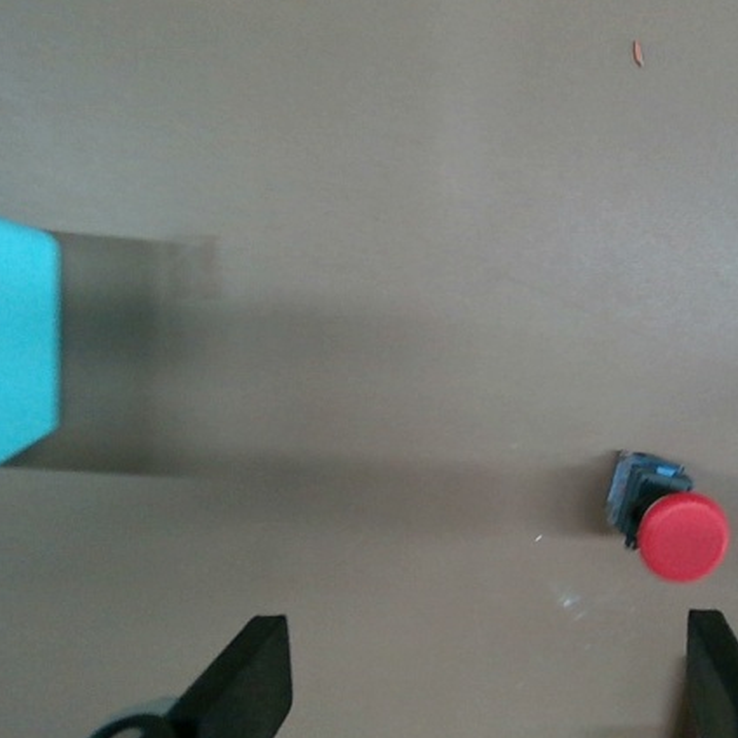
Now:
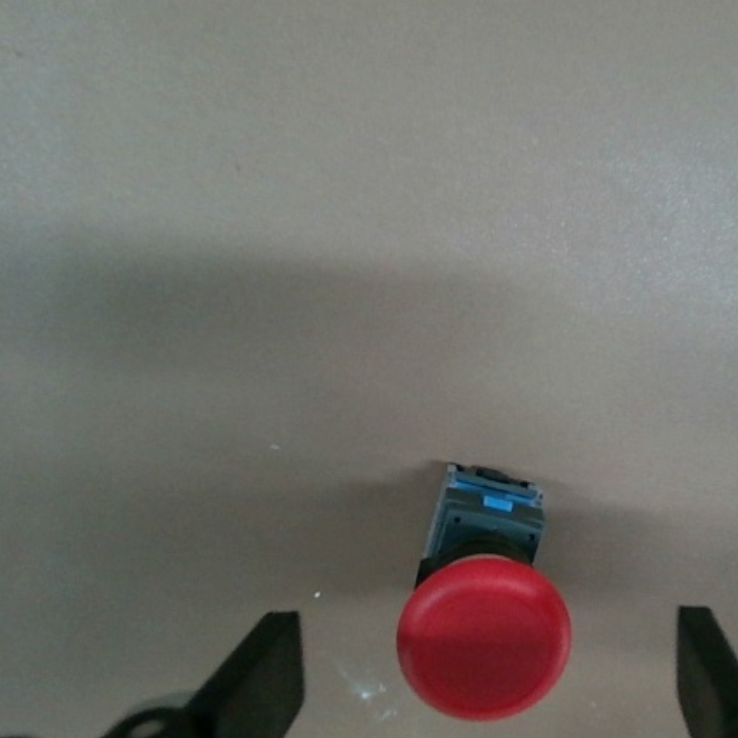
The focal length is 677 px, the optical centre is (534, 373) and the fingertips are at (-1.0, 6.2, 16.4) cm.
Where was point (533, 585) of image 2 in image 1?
[710, 505]
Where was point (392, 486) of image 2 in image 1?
[585, 467]
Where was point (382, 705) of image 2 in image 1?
[577, 609]
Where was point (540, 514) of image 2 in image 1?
[686, 477]
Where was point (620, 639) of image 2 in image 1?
[729, 563]
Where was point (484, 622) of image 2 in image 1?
[689, 526]
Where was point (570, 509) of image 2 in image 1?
[697, 476]
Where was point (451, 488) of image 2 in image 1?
[635, 463]
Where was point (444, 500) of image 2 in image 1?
[633, 471]
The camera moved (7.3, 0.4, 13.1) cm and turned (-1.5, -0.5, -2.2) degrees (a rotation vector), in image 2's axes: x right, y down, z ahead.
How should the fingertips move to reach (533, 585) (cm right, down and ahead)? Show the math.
Match in image 1: (710, 505)
Lens distortion: small
Without the rotation = (710, 505) rotated by (1.5, 0.5, 2.2) degrees = (711, 494)
Disparity in x = 711 - 533 = 178 px
Pixels from centre = 711 - 534 = 177 px
Depth = (focal length * move right - pixels from centre * move ahead) / disparity = (677 * 7.3 - 177 * 13.1) / 178 = (4942.1 - 2318.7) / 178 = 2623.4 / 178 = 14.7 cm
Right of the camera = (x - centre x) * depth / focal length = (533 - 534) * 14.7 / 677 = 0.0 cm
Down from the camera = (y - centre y) * depth / focal length = (585 - 373) * 14.7 / 677 = 4.6 cm
Offset = (right, down, depth) - fingertips = (0.0, 4.6, 14.7) - (-1.0, 6.2, 16.4) = (1.0, -1.6, -1.7) cm
Between the fingers? maybe
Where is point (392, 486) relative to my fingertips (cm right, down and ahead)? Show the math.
Match in image 1: (585, 467)
Lens distortion: small
Without the rotation = (585, 467) rotated by (1.5, 0.5, 2.2) degrees = (587, 451)
Disparity in x = 587 - 392 = 195 px
Pixels from centre = 587 - 534 = 53 px
Depth = (focal length * move right - pixels from centre * move ahead) / disparity = (677 * 7.3 - 53 * 13.1) / 195 = (4942.1 - 694.3) / 195 = 4247.8 / 195 = 21.8 cm
Right of the camera = (x - centre x) * depth / focal length = (392 - 534) * 21.8 / 677 = -4.6 cm
Down from the camera = (y - centre y) * depth / focal length = (486 - 373) * 21.8 / 677 = 3.6 cm
Offset = (right, down, depth) - fingertips = (-4.6, 3.6, 21.8) - (-1.0, 6.2, 16.4) = (-3.6, -2.6, 5.4) cm
Between the fingers? no
